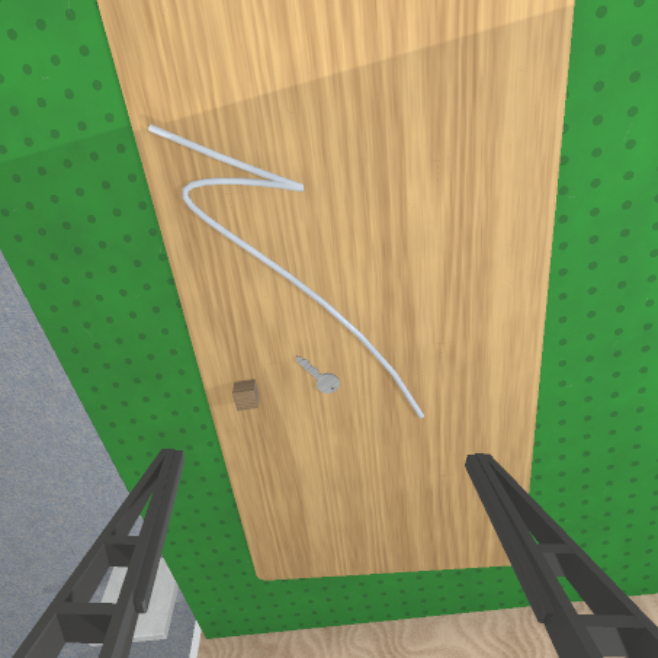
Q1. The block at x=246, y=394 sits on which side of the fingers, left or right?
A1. Left

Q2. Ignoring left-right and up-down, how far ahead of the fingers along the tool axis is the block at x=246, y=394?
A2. 11.0 inches

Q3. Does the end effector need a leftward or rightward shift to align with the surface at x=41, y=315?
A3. Left

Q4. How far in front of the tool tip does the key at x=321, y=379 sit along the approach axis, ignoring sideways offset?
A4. 11.7 inches

